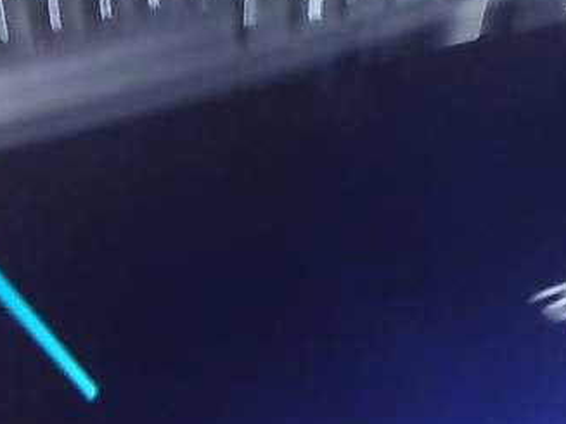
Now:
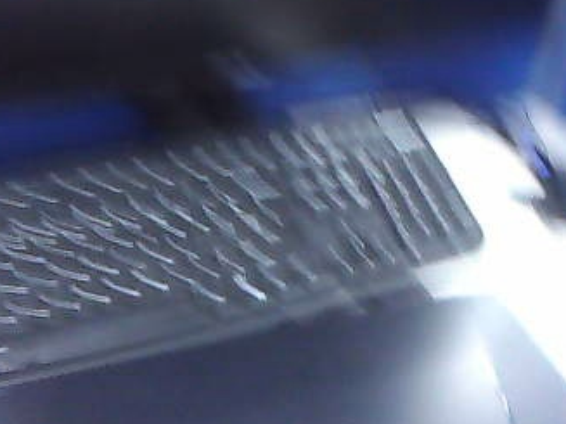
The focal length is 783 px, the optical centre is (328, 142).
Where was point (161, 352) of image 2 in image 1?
[153, 112]
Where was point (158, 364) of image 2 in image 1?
[146, 135]
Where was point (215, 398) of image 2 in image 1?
[245, 195]
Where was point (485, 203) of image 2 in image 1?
out of view
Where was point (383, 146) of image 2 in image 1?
out of view
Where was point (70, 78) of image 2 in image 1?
out of view
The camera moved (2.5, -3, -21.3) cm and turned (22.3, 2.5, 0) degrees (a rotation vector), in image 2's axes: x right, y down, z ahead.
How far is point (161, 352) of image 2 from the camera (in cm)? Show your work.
In image 1: (153, 112)
Lens distortion: small
With the camera's turn undone = (153, 112) rotated by (-22.3, -2.5, 0) degrees = (104, 430)
Disparity in y = 430 - 352 = 78 px
Pixels from centre = 430 - 142 = 288 px
Depth = (focal length · move down - pixels from centre · move ahead) / disparity = (783 · (-3) - 288 · (-21.3)) / 78 = (-2349 - (-6134.4)) / 78 = 3785.4 / 78 = 48.5 cm
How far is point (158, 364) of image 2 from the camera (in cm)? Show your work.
In image 1: (146, 135)
Lens distortion: small
With the camera's turn undone = (146, 135) rotated by (-22.3, -2.5, 0) degrees = (94, 457)
Disparity in y = 457 - 364 = 93 px
Pixels from centre = 457 - 142 = 315 px
Depth = (focal length · move down - pixels from centre · move ahead) / disparity = (783 · (-3) - 315 · (-21.3)) / 93 = (-2349 - (-6709.5)) / 93 = 4360.5 / 93 = 46.9 cm
